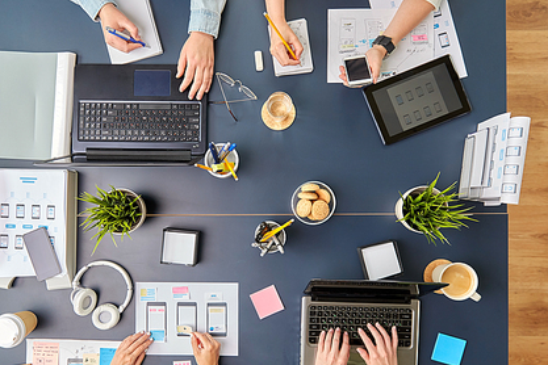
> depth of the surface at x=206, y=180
The z-distance from the camera to the surface at x=206, y=180 is 44.1 inches.
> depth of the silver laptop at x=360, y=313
The z-distance from the camera to the silver laptop at x=360, y=313 is 42.6 inches.
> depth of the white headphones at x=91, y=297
The z-distance from the camera to the white headphones at x=91, y=297 is 44.0 inches.
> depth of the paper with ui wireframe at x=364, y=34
The z-distance from the camera to the paper with ui wireframe at x=364, y=34 is 43.4 inches.
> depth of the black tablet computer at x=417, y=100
The z-distance from the camera to the black tablet computer at x=417, y=100 is 41.8 inches.
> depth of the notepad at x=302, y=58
The z-distance from the camera to the notepad at x=302, y=58 is 43.5 inches.
